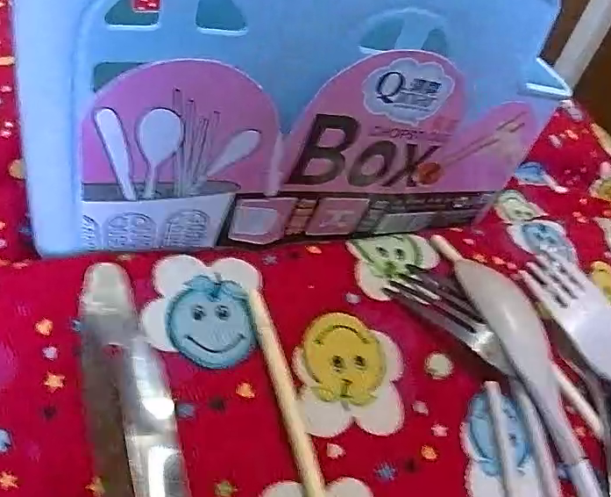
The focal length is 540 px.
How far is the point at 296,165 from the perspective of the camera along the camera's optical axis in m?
0.15

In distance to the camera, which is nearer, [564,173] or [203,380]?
[203,380]

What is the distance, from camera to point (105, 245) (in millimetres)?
156

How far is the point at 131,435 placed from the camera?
0.10m

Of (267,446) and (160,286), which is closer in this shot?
(267,446)

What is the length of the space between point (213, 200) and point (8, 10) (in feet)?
0.65

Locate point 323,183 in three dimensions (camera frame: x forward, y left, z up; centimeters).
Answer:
(16.5, -0.6, 2.0)

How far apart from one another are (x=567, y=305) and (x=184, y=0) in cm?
17.3

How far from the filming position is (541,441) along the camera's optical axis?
0.519 ft

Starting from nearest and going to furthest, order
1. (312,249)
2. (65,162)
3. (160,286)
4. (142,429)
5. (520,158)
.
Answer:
(142,429) → (65,162) → (160,286) → (312,249) → (520,158)

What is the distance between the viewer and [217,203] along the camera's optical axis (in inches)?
6.14

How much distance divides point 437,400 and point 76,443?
10.6cm

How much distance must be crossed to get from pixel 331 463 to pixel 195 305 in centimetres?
5.8

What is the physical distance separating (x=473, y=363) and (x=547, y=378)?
0.089ft

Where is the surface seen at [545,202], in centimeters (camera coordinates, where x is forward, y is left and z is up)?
(28.4, -13.5, 3.3)

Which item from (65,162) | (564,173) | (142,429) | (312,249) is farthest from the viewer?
(564,173)

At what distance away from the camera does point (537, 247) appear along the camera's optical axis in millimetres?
226

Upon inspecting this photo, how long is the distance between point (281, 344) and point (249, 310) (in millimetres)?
14

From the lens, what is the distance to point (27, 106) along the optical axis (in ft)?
0.39

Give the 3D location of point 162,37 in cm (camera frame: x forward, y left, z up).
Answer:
(11.3, 2.8, 4.9)

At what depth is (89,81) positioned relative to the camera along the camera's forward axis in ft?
0.38

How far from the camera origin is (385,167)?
171 millimetres

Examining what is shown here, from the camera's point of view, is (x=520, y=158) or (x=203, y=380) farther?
(x=520, y=158)
